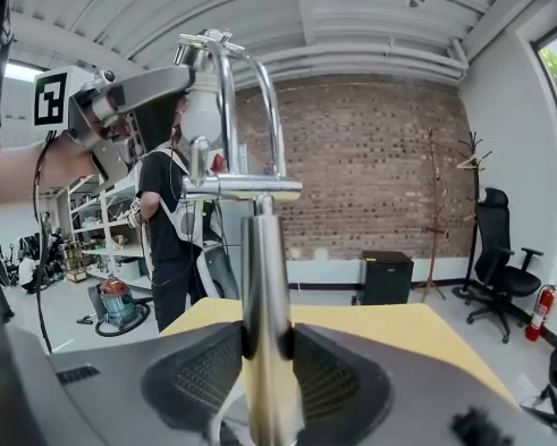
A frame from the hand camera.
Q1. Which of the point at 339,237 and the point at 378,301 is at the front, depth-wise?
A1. The point at 378,301

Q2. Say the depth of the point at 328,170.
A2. 1.81 m

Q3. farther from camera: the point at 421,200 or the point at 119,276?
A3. The point at 119,276

